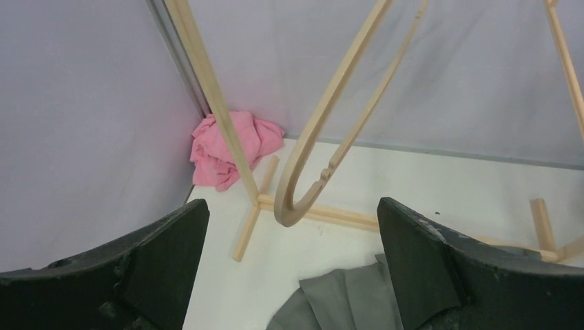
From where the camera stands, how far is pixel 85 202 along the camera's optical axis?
0.502 meters

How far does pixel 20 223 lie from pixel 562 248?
0.861 metres

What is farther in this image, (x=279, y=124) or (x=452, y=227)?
(x=279, y=124)

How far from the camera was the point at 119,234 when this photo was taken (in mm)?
587

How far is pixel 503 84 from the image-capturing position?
58.1 centimetres

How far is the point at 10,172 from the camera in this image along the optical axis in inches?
15.17

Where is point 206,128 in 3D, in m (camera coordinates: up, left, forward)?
(0.100, 0.240, 0.797)

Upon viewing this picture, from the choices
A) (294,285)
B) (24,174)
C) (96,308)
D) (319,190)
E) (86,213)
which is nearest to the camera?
(96,308)

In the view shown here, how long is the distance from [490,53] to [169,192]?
747 mm

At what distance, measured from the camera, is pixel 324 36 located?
1.918 ft

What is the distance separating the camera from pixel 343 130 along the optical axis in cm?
78.4

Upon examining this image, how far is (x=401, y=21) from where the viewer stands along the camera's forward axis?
1.738 feet

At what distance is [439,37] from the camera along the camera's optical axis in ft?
1.763

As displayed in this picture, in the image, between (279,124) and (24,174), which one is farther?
(279,124)

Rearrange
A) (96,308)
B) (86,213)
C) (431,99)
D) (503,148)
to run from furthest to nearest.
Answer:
(503,148) > (431,99) > (86,213) > (96,308)

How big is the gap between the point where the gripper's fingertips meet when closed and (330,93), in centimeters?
8.8

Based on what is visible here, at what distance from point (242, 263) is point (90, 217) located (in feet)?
0.961

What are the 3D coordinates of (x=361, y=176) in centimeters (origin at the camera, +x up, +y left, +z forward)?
(-2.5, -15.7, 72.4)

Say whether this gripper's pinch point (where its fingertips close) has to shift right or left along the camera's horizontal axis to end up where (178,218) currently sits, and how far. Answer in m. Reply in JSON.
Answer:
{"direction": "left", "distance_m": 0.043}

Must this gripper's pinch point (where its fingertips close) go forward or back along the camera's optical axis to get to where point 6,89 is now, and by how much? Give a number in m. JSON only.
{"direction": "forward", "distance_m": 0.219}

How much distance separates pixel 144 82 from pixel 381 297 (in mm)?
610

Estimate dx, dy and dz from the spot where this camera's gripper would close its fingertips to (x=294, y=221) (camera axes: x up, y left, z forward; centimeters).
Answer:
(-2.5, 0.0, 8.2)

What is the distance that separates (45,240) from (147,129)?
0.269 m

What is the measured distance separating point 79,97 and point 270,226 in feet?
1.393

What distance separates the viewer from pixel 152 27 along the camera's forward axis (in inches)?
23.37

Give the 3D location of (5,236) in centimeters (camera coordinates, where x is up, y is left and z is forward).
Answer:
(-9.3, 38.5, 39.0)

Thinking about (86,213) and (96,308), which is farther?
(86,213)
